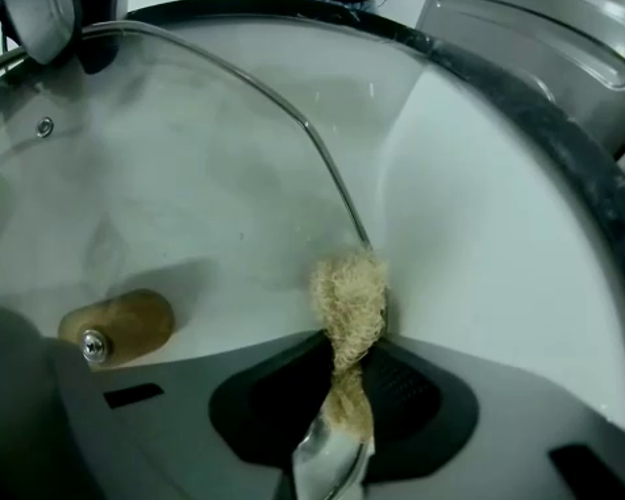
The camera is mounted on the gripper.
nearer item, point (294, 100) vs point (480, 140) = point (480, 140)
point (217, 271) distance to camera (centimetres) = 12.6
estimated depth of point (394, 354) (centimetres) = 7.7
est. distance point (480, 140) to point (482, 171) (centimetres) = 1.6
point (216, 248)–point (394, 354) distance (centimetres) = 11.9
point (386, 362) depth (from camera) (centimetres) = 8.0
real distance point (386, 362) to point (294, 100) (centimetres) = 16.9
